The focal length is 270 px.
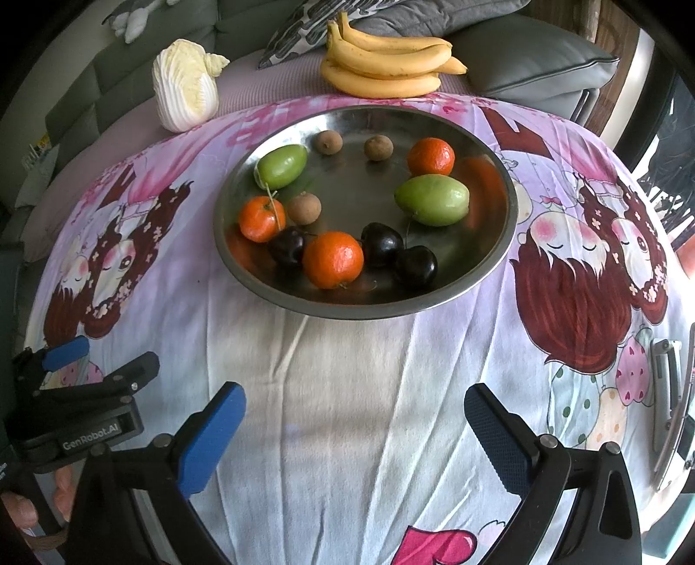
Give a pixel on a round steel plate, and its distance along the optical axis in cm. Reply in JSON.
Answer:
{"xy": [491, 260], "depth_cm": 14.1}

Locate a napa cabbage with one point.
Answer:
[186, 93]

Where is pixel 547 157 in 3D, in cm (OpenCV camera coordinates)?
(23.8, -18.2, 22.1)

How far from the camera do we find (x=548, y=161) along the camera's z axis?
0.218 meters

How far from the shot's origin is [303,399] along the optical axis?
0.154 metres

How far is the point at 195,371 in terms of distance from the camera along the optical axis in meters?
0.167

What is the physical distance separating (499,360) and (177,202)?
347 millimetres

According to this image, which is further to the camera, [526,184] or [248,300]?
[526,184]

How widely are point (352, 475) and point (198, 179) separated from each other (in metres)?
0.329

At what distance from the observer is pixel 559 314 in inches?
6.17

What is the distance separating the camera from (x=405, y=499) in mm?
125

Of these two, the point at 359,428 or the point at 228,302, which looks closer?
the point at 359,428

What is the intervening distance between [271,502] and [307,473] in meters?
0.035

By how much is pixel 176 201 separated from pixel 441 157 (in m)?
0.284

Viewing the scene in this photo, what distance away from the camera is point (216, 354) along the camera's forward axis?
0.171 m

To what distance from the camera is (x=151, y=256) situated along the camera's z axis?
0.220 meters

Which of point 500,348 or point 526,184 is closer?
point 500,348

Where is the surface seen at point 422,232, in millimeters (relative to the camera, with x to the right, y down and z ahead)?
(53, -55, 192)

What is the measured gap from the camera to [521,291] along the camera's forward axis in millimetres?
166
